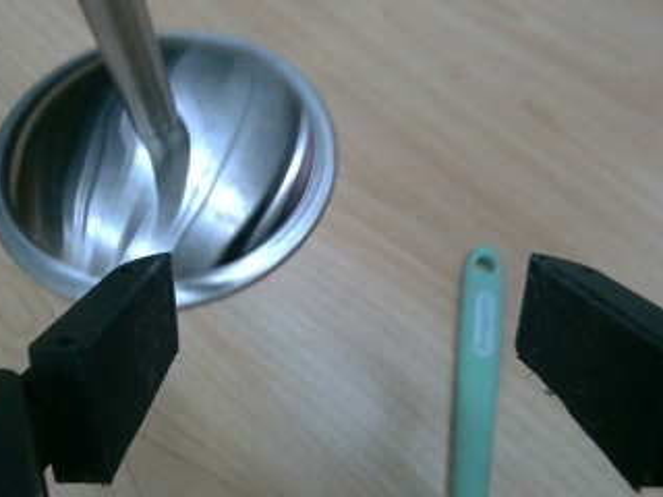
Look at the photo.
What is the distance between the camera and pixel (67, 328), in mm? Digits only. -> 66
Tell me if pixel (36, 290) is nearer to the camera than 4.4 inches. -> no
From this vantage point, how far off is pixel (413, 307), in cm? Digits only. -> 17.2
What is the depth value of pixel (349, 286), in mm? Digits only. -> 173
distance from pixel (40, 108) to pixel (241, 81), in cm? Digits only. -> 9.2
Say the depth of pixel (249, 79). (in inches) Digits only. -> 8.2
